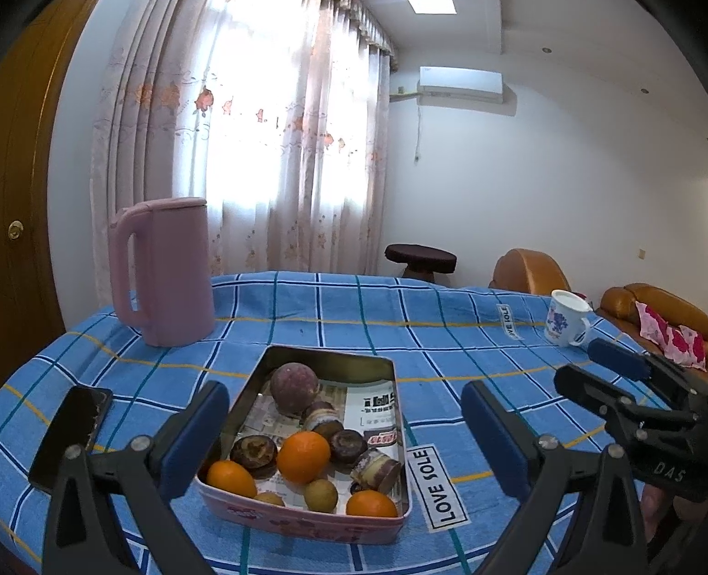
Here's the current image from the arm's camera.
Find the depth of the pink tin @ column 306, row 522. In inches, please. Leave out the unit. 5.1
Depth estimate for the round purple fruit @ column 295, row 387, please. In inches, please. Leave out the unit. 10.2
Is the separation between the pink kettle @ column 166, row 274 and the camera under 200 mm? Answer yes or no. No
